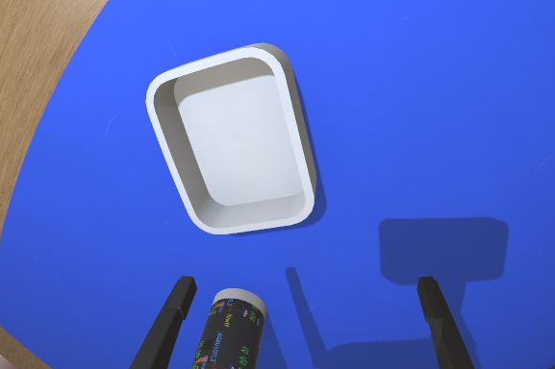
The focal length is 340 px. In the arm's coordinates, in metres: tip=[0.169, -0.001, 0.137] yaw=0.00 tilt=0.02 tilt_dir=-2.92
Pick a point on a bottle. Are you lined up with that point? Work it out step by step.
Bottle: at (225, 360)
Going straight down, the gripper lands at: (317, 151)
Gap right in the image ~ -0.081 m
Gap up in the image ~ -0.156 m
Image right, in the arm's axes = (cos(yaw), sin(yaw)) = (cos(0.00), sin(0.00)) = (1.000, 0.000)
Image up, in the arm's axes = (-sin(yaw), cos(yaw)) = (0.000, 1.000)
Move = gap right * image right + gap up * image up = -0.081 * (1.000, 0.000) + (-0.156) * (0.000, 1.000) = (-0.081, -0.156) m
Target = tip + move = (0.169, -0.001) + (-0.081, -0.156) = (0.088, -0.157) m
Length of the move = sqrt((-0.081)**2 + (-0.156)**2) = 0.176 m
Lined up (within 0.02 m)? 0.176 >= 0.02, so no
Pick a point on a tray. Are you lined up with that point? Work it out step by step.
Tray: at (236, 139)
Going straight down, the gripper lands at: (317, 151)
Gap right in the image ~ -0.064 m
Gap up in the image ~ 0.013 m
Image right, in the arm's axes = (cos(yaw), sin(yaw)) = (cos(0.00), sin(0.00)) = (1.000, 0.000)
Image up, in the arm's axes = (-sin(yaw), cos(yaw)) = (0.000, 1.000)
Move = gap right * image right + gap up * image up = -0.064 * (1.000, 0.000) + 0.013 * (0.000, 1.000) = (-0.064, 0.013) m
Target = tip + move = (0.169, -0.001) + (-0.064, 0.013) = (0.105, 0.012) m
Length of the move = sqrt((-0.064)**2 + 0.013**2) = 0.065 m
Lined up (within 0.02 m)? 0.065 >= 0.02, so no
